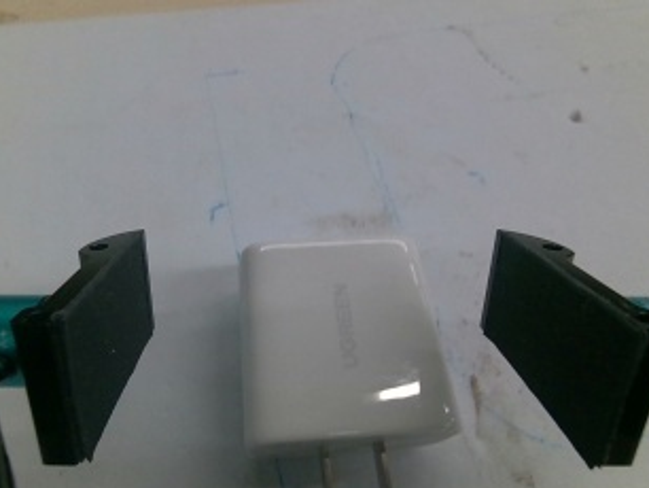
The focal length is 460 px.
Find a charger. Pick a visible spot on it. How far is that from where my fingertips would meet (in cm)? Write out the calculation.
Where the fingertips would meet: at (317, 284), depth ≈ 11.4 cm
Charger: at (344, 372), depth ≈ 10.7 cm
Forward = object depth - fingertip depth = 10.7 - 11.4 = -0.7 cm
Right of the fingertips ≈ 0.6 cm
Down from the fingertips ≈ 2.0 cm
Straight-line distance = sqrt(forward^2 + right^2 + down^2) = sqrt((-0.7)^2 + 0.6^2 + 2.0^2) = 2.2 cm
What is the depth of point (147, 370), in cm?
12.8
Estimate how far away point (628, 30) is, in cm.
21.8
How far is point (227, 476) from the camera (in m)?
0.115
